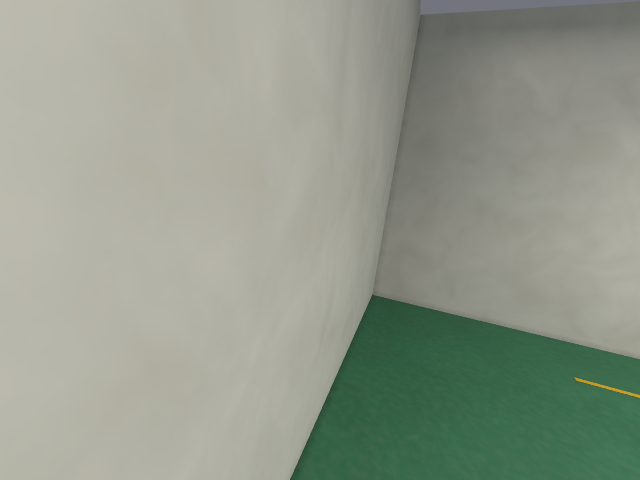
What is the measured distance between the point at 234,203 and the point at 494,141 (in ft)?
10.011

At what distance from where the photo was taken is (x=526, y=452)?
1.441m

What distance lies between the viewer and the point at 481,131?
2.729 m

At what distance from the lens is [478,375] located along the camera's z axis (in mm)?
2036

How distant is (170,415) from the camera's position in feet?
1.348

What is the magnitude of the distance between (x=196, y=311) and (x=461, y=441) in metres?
1.695

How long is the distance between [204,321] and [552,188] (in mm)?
3288

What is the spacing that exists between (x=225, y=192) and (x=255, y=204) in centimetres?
9.3

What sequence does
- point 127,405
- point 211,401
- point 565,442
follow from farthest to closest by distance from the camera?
point 565,442 > point 211,401 > point 127,405

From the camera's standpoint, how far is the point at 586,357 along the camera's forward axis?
8.192 feet

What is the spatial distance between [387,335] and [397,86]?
80.67 inches

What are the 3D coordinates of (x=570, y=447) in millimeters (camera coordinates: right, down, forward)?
(1372, 1137, 1507)

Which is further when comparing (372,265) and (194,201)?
(372,265)

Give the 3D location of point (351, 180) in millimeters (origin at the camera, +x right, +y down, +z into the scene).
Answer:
(142, -267, 1236)

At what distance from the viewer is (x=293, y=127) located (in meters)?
0.616

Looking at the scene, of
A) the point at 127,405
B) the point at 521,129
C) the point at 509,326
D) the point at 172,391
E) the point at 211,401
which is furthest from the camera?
the point at 509,326

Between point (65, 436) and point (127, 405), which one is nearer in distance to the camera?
point (65, 436)

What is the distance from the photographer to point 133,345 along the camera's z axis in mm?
329

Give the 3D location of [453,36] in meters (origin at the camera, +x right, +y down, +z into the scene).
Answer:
(1.304, -1.987, 2.686)

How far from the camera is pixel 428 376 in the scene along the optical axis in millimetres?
1953

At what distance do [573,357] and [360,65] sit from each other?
3079mm

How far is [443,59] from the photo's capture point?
274.2cm

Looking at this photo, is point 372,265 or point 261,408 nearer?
point 261,408
